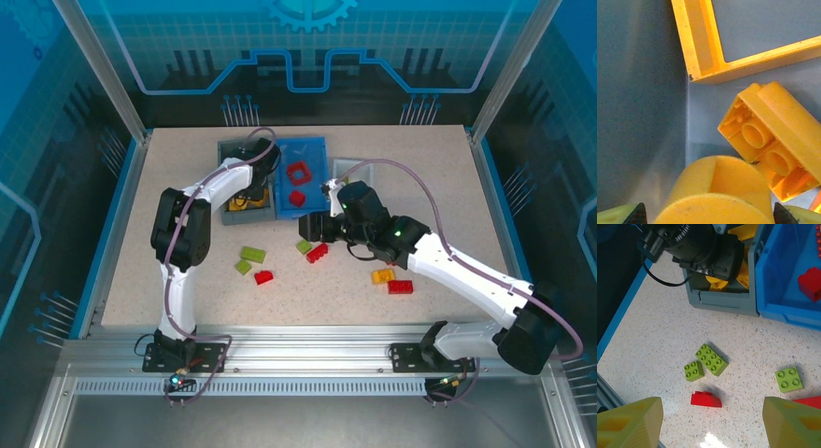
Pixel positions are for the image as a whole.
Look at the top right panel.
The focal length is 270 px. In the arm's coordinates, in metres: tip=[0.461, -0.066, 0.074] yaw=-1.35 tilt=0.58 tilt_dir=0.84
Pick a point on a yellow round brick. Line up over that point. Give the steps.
Yellow round brick: at (719, 183)
Where the gripper would land: (709, 218)
Offset right in the image ≈ 0.005 m
Offset up in the image ≈ 0.013 m
Image right, in the arm's axes = (cos(yaw), sin(yaw)) = (cos(-1.35), sin(-1.35)) = (0.219, -0.976)
Image up, in the arm's axes = (-sin(yaw), cos(yaw)) = (0.976, 0.219)
Move = offset right × image right + offset up × image up = 0.005 × (0.219, -0.976) + 0.013 × (0.976, 0.219) = (0.014, -0.002) m
Goal = tip + move = (0.461, -0.066) + (0.014, -0.002) = (0.475, -0.068) m
Length of the move = √(0.014² + (-0.002)²) = 0.014 m
Lined up before the move (within 0.02 m)? 0.014 < 0.02, so yes
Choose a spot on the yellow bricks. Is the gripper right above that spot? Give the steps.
Yellow bricks: at (782, 138)
Where the gripper would land: (709, 218)
Offset right in the image ≈ 0.022 m
Offset up in the image ≈ 0.027 m
Image right, in the arm's axes = (cos(yaw), sin(yaw)) = (cos(-1.35), sin(-1.35)) = (0.219, -0.976)
Image up, in the arm's axes = (-sin(yaw), cos(yaw)) = (0.976, 0.219)
Move = offset right × image right + offset up × image up = 0.022 × (0.219, -0.976) + 0.027 × (0.976, 0.219) = (0.031, -0.016) m
Goal = tip + move = (0.461, -0.066) + (0.031, -0.016) = (0.492, -0.082) m
Length of the move = √(0.031² + (-0.016)²) = 0.035 m
Lined up (within 0.02 m)? 0.035 ≥ 0.02, so no
